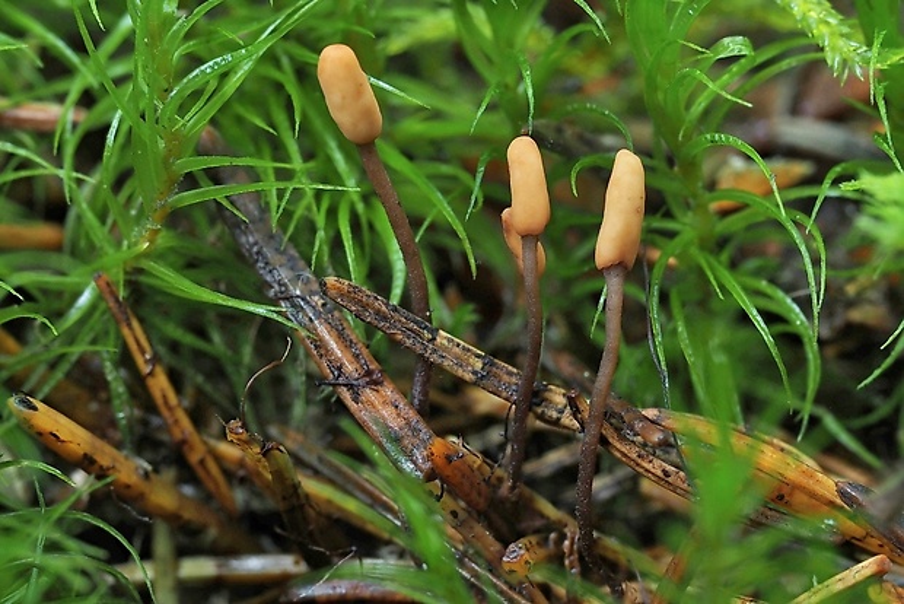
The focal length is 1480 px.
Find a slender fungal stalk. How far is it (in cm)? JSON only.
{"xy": [363, 134], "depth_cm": 4.5}
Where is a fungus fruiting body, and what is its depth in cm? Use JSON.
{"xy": [613, 272], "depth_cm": 4.4}
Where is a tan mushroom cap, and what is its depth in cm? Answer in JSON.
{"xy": [349, 95], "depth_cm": 4.4}
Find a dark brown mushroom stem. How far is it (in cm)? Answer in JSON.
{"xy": [598, 417], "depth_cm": 4.4}
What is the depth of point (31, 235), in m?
0.057
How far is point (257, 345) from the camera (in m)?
0.054
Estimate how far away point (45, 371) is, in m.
0.051
